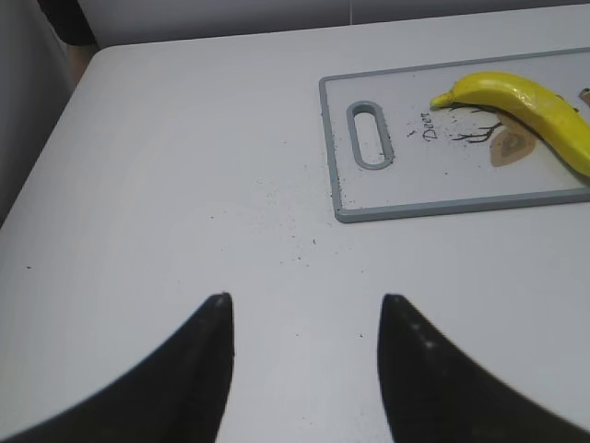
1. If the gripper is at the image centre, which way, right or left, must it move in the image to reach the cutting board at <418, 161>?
right
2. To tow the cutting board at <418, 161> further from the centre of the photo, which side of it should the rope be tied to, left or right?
right
